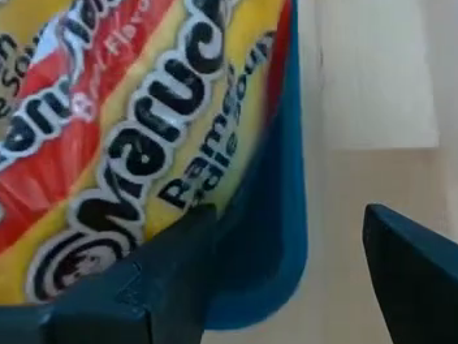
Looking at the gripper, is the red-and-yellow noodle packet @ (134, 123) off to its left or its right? left
